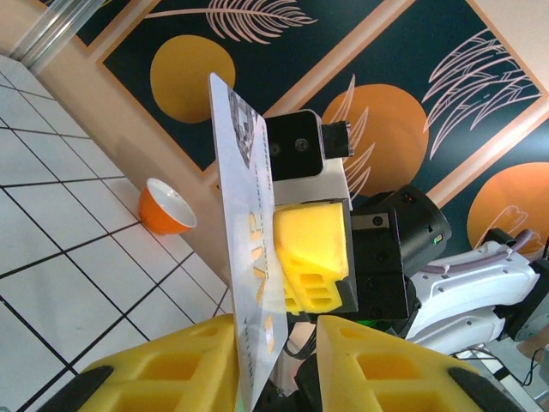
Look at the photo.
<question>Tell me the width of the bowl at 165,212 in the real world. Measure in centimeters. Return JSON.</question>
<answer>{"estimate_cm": 9.8}</answer>
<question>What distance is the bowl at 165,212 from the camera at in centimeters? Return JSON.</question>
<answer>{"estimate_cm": 54.9}</answer>
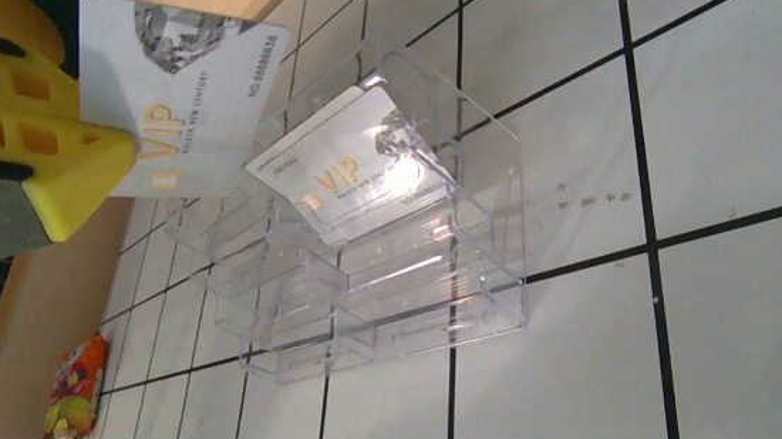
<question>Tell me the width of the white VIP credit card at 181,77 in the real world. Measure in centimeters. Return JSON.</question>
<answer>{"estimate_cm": 5.3}</answer>
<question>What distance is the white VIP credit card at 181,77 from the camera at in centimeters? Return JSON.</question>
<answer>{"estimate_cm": 16.3}</answer>
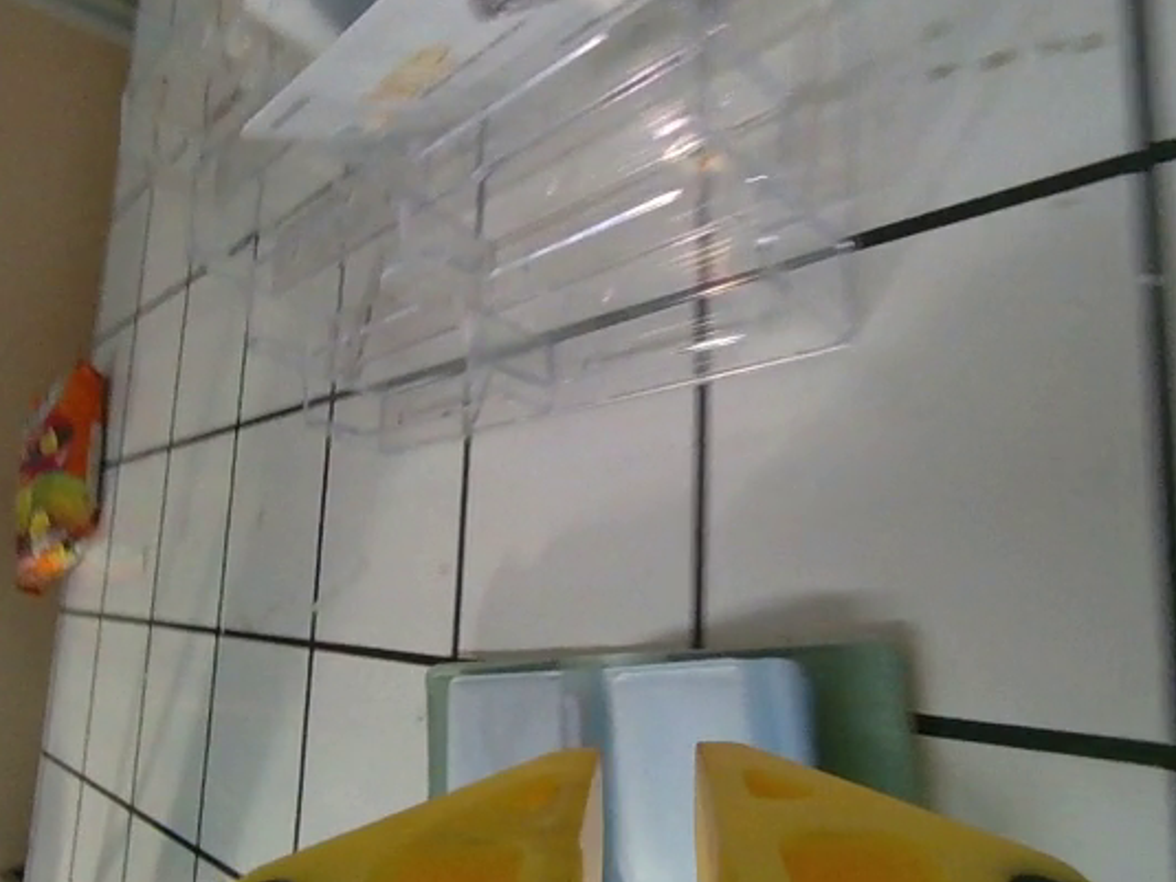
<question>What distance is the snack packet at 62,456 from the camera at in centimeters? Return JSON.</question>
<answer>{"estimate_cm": 56.9}</answer>
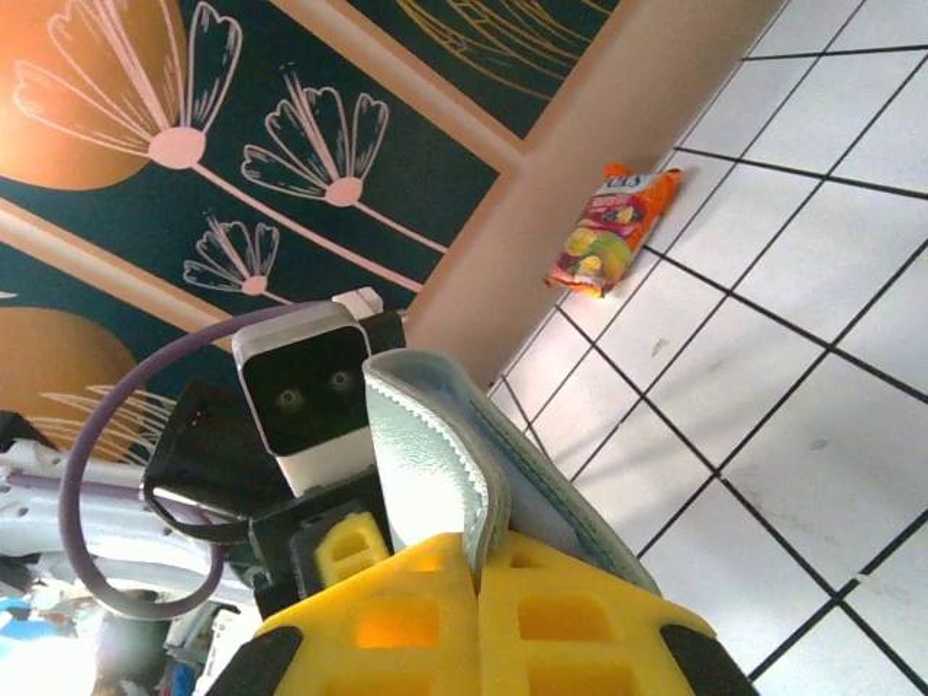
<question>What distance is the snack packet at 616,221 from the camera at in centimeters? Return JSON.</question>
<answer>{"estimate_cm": 53.7}</answer>
